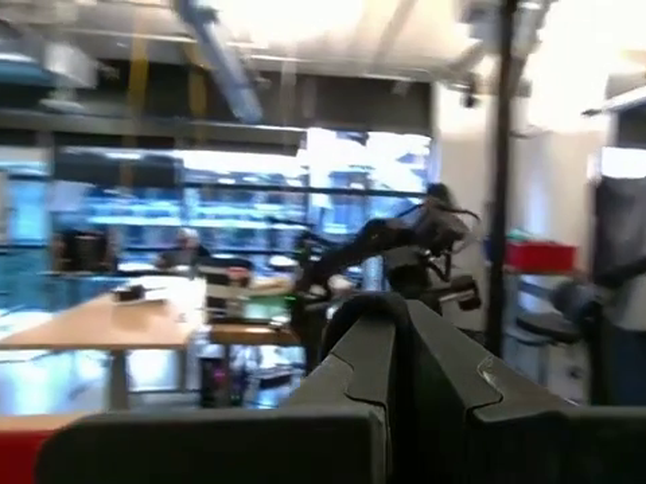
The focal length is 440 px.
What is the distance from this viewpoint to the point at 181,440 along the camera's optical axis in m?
0.036

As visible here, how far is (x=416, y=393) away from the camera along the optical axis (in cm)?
8.3

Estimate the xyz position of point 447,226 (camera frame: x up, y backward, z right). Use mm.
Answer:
(24, -652, 190)

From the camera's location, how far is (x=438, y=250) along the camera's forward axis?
2.146 feet

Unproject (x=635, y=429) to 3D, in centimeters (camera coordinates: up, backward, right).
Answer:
(-1.5, -3.3, 2.5)

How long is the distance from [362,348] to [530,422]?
0.127ft

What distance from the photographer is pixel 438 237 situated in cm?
65.5

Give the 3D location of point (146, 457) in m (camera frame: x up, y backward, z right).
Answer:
(-0.018, -0.036, -0.014)

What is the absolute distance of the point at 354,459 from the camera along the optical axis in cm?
3.5

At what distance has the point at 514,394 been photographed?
0.191 feet

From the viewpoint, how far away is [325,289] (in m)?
0.822

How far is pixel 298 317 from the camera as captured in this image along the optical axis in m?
0.844

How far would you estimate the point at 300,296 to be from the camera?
0.843 meters

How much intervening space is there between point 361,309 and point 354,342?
0.022 m

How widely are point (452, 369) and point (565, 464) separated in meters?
0.034
